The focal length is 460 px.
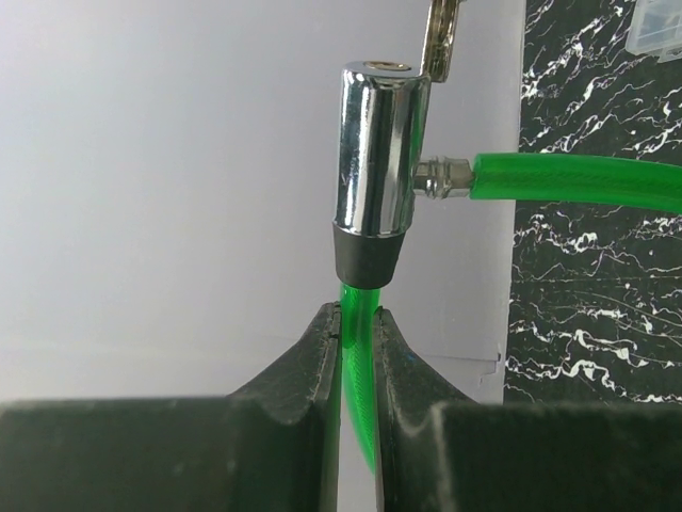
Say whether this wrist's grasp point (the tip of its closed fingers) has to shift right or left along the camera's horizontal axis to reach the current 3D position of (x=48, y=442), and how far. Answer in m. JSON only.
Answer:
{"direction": "left", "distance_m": 0.025}

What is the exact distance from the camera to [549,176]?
0.113 metres

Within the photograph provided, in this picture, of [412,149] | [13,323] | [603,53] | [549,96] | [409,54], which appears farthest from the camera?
[409,54]

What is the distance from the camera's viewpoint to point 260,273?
72.4 centimetres

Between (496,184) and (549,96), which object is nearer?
(496,184)

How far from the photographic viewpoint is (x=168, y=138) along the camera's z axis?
0.708m

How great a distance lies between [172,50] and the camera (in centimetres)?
71.4

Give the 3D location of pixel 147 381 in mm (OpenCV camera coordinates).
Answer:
(-283, 184, 687)

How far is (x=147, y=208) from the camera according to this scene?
0.697m

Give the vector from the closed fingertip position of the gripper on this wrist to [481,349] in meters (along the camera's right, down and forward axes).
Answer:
(0.239, 0.143, 0.638)

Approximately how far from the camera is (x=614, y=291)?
21.55 inches

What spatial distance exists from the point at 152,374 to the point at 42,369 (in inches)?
5.80

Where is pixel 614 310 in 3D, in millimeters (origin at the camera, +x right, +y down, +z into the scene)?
(335, 67, 544)

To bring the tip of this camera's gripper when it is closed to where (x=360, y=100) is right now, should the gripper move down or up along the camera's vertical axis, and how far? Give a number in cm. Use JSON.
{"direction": "up", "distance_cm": 5.4}

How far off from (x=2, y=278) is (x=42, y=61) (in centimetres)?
31.5

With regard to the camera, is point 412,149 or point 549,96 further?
point 549,96

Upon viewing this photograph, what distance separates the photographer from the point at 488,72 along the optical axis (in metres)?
0.833

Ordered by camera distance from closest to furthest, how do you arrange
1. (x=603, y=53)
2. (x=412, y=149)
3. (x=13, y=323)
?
(x=412, y=149)
(x=603, y=53)
(x=13, y=323)

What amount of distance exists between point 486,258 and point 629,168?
71.1 centimetres

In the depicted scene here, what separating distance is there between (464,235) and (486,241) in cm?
4.4

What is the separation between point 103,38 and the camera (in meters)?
0.697

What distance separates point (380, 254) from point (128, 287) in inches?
25.64

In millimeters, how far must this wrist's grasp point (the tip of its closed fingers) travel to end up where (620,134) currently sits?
573

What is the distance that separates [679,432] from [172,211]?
28.79 inches

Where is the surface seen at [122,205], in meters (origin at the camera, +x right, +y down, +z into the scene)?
(-0.321, -0.074, 0.691)

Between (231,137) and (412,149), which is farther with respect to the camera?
(231,137)

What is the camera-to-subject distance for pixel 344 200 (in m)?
0.117
